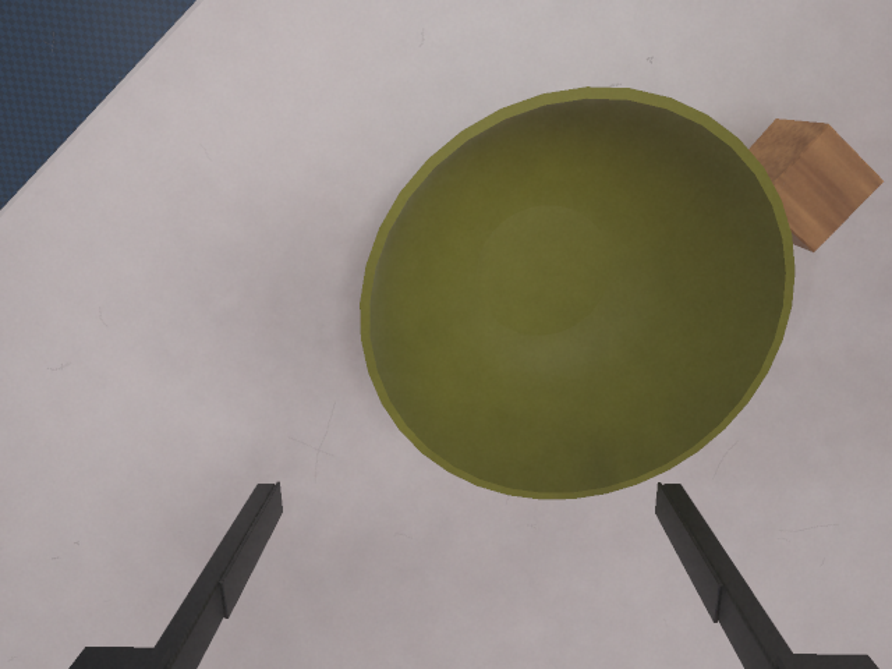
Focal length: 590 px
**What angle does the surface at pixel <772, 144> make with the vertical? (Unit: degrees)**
approximately 0 degrees

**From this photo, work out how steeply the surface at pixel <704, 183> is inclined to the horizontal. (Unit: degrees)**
approximately 64 degrees

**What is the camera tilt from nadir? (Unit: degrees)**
approximately 23 degrees

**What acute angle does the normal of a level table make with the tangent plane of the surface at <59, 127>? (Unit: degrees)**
approximately 90 degrees

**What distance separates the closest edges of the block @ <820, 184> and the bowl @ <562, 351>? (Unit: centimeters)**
approximately 1 centimeter

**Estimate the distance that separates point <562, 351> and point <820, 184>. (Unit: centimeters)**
approximately 11 centimeters

